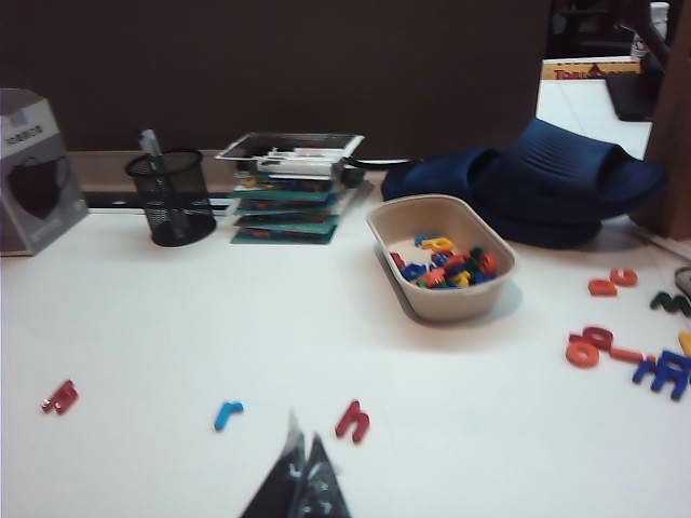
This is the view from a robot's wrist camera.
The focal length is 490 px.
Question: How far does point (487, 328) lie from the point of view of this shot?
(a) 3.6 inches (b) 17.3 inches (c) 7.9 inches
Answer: (b) 17.3 inches

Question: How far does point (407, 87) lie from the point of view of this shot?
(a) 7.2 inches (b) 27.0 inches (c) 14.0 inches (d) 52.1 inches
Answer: (b) 27.0 inches

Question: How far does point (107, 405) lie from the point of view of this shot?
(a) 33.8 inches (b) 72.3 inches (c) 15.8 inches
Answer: (c) 15.8 inches

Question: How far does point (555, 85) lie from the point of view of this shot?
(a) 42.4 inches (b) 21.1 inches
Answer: (a) 42.4 inches

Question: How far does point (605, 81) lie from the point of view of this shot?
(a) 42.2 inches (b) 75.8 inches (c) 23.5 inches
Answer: (a) 42.2 inches

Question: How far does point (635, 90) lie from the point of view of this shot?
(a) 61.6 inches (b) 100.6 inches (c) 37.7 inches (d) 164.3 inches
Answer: (c) 37.7 inches

